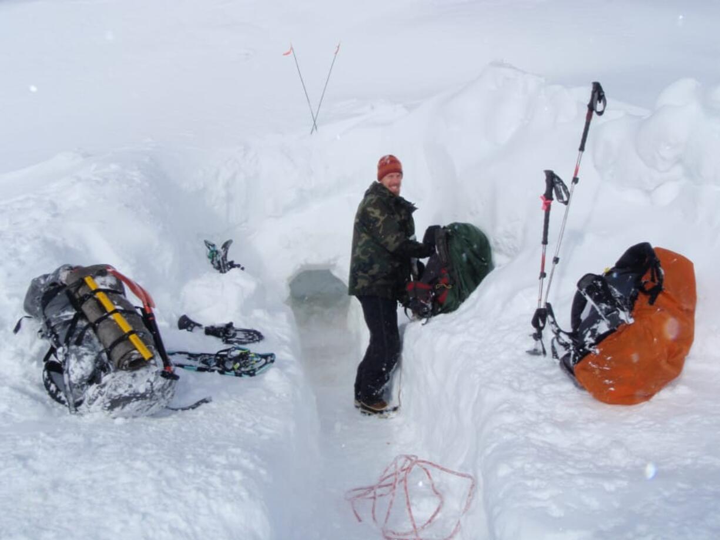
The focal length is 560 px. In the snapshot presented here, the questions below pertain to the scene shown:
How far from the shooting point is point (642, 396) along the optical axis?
3421mm

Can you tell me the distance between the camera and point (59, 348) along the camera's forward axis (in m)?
4.13

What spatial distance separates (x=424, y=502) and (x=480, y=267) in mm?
2511

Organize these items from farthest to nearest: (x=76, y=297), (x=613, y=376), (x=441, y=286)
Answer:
(x=441, y=286), (x=76, y=297), (x=613, y=376)

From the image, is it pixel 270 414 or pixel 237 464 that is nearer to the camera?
pixel 237 464

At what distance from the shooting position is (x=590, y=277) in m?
3.78

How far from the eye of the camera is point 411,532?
3.95 metres

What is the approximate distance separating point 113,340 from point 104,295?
429 millimetres

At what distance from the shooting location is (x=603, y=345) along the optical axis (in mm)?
3577

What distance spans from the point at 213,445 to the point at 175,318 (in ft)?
7.69

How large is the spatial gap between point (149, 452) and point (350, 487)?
5.67 feet

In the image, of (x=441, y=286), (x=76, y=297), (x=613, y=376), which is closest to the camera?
(x=613, y=376)

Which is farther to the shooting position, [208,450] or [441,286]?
[441,286]

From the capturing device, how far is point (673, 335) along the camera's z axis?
3413 millimetres

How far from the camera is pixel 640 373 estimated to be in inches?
132

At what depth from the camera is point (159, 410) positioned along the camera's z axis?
4.17 metres

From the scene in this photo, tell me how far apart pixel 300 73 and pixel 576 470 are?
11.1 meters

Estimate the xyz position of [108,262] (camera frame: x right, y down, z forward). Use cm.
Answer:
(-261, -7, 581)

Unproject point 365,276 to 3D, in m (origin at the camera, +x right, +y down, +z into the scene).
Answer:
(0.05, 0.06, 5.52)

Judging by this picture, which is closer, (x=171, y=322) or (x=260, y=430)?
(x=260, y=430)

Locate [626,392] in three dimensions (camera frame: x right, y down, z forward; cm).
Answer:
(163, 75, 341)

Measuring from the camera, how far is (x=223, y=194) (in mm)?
7747

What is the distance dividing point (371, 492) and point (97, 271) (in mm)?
2808
